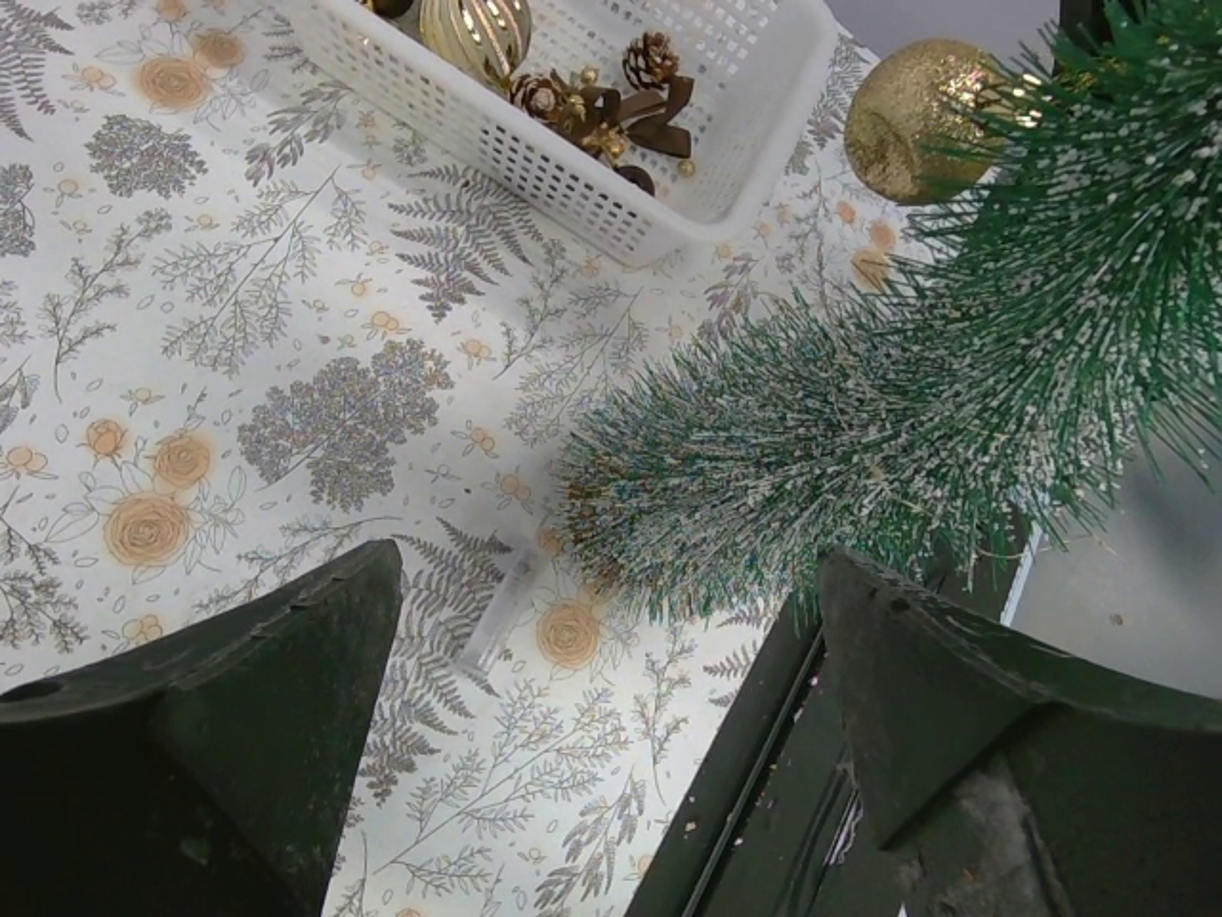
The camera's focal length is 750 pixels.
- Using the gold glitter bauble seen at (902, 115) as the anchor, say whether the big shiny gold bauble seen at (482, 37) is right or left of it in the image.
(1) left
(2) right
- (1)
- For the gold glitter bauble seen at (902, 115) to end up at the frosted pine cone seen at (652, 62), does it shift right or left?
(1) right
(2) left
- (2)
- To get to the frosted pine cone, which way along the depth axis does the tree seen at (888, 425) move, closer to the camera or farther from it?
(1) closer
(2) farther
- (2)
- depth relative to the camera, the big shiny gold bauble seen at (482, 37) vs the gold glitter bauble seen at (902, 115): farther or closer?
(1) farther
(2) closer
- (1)
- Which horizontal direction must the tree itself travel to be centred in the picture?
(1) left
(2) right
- (1)
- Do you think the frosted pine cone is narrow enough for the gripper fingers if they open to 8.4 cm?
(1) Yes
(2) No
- (1)
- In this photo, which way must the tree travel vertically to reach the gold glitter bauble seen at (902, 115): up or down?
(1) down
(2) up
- (2)
